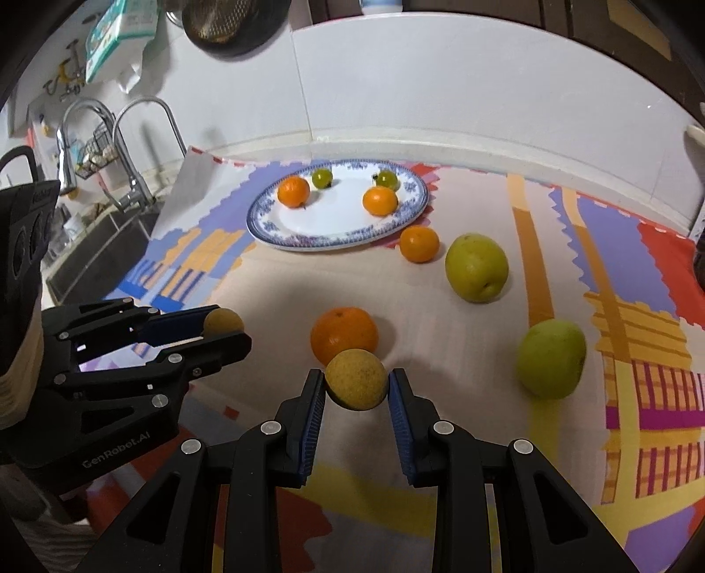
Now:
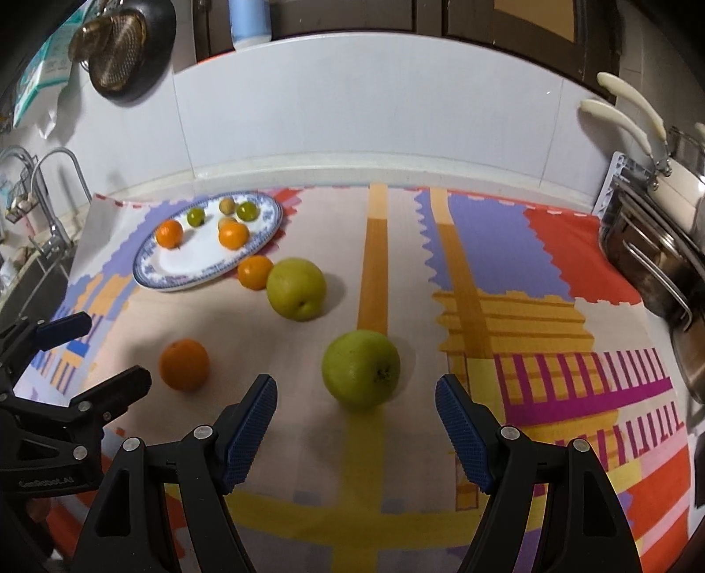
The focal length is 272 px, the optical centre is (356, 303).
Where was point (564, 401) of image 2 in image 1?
[672, 412]
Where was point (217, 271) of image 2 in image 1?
[367, 236]
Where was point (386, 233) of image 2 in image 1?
[533, 226]
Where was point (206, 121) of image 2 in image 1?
[331, 83]
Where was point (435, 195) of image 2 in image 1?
[566, 195]
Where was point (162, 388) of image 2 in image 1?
[300, 364]
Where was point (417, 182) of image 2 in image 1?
[550, 179]
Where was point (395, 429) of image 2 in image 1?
[566, 424]
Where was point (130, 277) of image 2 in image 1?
[242, 232]
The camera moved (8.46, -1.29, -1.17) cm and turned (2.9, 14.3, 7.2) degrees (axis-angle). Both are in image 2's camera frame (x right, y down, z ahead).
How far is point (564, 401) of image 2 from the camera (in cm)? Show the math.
In image 1: (672, 412)
Lens distortion: too large to triangulate
Estimated depth: about 16.1 cm
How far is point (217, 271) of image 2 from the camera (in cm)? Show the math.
In image 1: (367, 236)
Lens distortion: too large to triangulate
Estimated depth: about 24.8 cm
